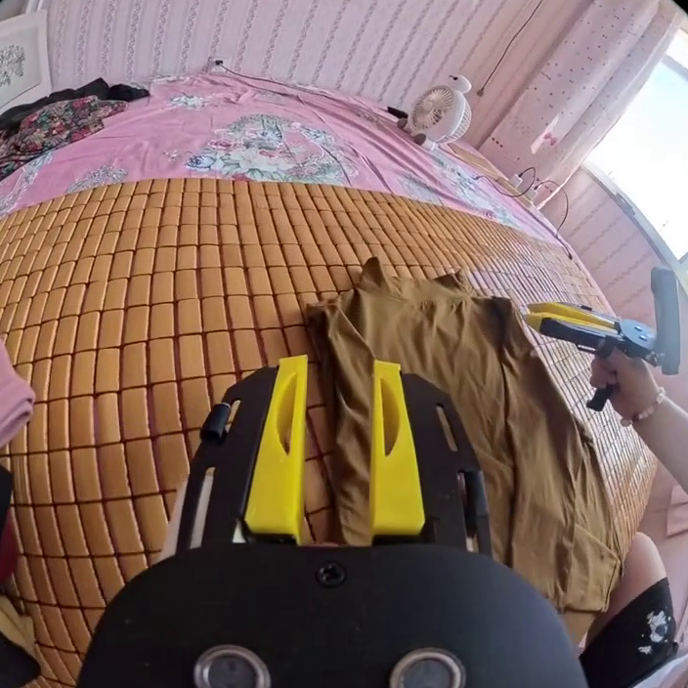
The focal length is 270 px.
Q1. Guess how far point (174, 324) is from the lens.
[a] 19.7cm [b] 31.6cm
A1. [a] 19.7cm

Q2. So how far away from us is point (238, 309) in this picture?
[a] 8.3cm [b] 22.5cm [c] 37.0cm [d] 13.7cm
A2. [b] 22.5cm

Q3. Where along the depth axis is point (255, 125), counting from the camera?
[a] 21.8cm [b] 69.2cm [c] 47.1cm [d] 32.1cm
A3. [c] 47.1cm

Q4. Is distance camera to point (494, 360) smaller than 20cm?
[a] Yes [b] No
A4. [b] No

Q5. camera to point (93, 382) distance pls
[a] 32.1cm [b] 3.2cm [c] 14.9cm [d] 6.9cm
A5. [c] 14.9cm

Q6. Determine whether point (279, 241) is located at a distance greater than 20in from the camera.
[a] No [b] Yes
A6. [a] No

